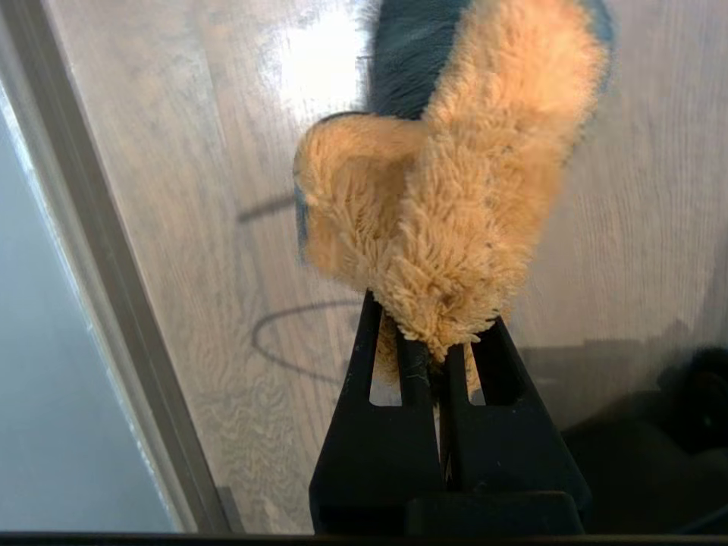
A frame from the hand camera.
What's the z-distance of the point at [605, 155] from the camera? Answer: 46.7 cm
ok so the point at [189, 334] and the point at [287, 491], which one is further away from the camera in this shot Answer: The point at [287, 491]
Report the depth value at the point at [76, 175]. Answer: 45.6 cm
